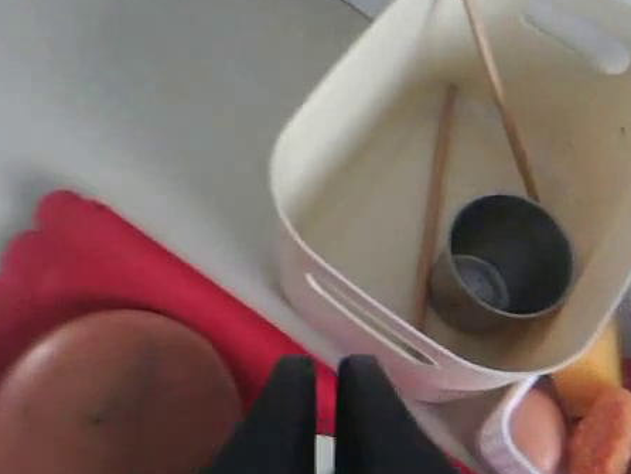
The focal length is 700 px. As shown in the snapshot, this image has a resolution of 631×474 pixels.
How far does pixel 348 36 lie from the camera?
1.839 feet

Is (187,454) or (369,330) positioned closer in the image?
(369,330)

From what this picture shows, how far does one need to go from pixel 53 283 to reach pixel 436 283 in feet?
0.809

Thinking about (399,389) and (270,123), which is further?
(270,123)

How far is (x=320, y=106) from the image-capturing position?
0.375 m

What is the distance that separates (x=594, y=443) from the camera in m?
0.397

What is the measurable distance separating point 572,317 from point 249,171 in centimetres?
24.5

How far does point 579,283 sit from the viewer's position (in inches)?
15.77

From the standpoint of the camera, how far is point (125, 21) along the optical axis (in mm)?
544

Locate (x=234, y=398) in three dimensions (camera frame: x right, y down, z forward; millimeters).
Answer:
(-49, 98, 430)

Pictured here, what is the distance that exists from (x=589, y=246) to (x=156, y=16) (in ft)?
1.199

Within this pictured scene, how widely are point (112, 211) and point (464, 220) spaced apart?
23.1 centimetres

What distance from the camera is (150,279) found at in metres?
0.455

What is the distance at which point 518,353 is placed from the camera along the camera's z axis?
0.409 meters

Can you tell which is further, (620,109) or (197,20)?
(197,20)

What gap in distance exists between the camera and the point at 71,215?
46.6 cm

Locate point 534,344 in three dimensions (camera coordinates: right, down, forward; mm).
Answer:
(122, 60, 390)

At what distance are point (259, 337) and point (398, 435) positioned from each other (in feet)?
1.186

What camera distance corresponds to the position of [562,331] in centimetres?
36.7

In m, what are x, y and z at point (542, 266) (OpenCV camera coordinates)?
(0.142, 0.018, 0.436)

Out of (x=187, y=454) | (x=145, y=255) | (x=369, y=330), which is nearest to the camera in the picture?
(x=369, y=330)

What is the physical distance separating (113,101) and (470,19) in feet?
0.861

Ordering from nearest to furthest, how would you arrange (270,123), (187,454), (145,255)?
(187,454) → (145,255) → (270,123)
